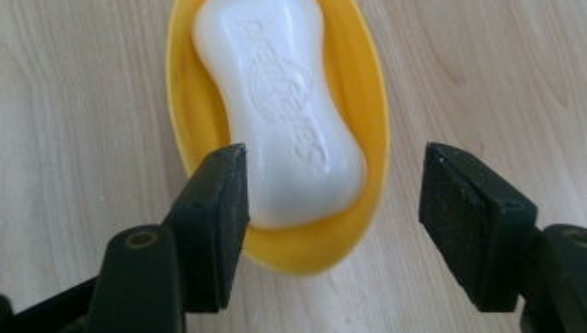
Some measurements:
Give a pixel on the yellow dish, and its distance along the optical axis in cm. <367, 120>, 14 cm
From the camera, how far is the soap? Approximately 13 cm.
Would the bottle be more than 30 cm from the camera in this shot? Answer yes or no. I can't find the bottle in this picture.
